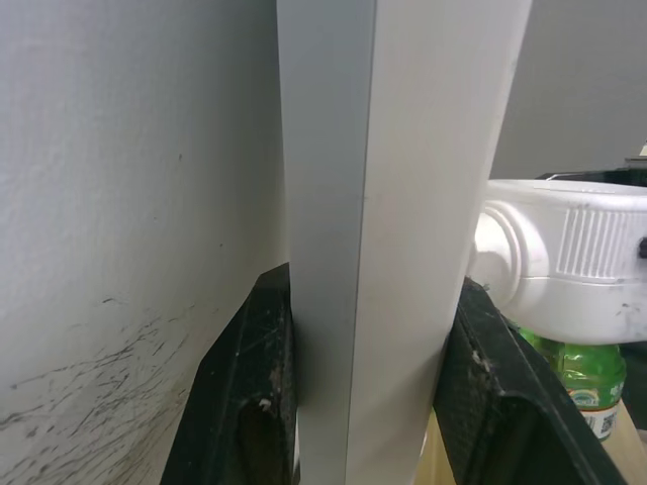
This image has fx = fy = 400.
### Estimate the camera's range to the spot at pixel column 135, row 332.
Around 9.1 cm.

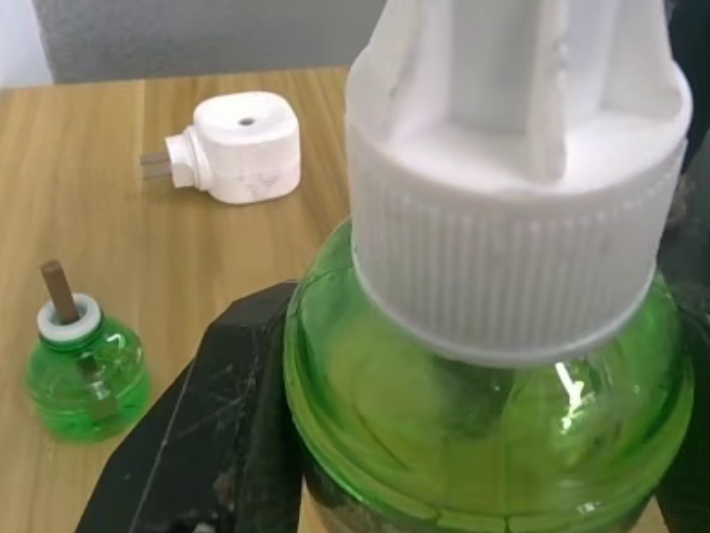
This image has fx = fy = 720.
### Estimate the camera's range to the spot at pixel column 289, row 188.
Around 40.3 cm.

